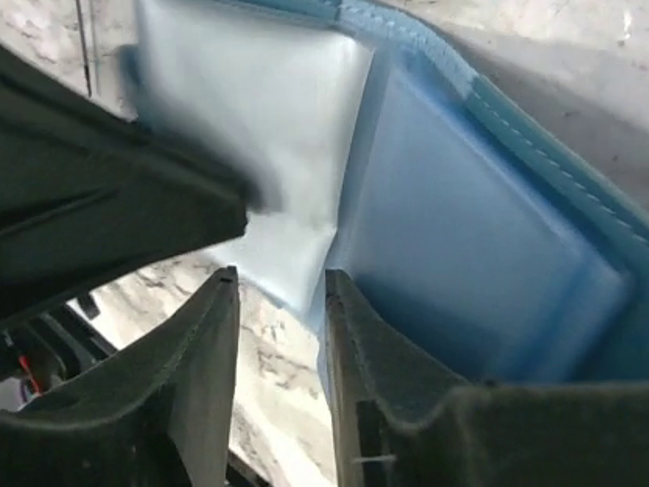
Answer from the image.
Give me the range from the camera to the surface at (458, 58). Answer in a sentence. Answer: From the lens, the surface at (458, 58) is about 12.1 centimeters away.
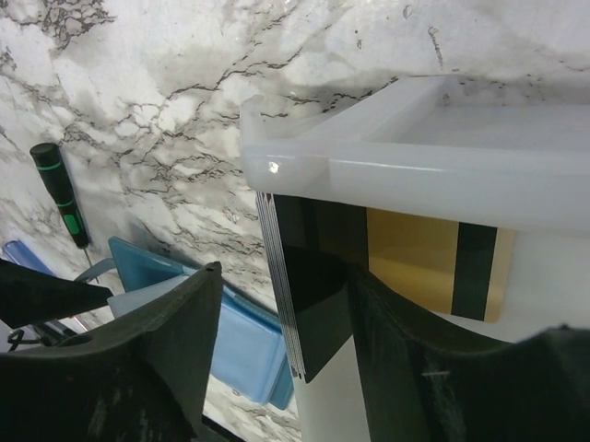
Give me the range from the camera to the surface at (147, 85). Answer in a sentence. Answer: From the lens, the surface at (147, 85) is about 19.1 centimeters away.
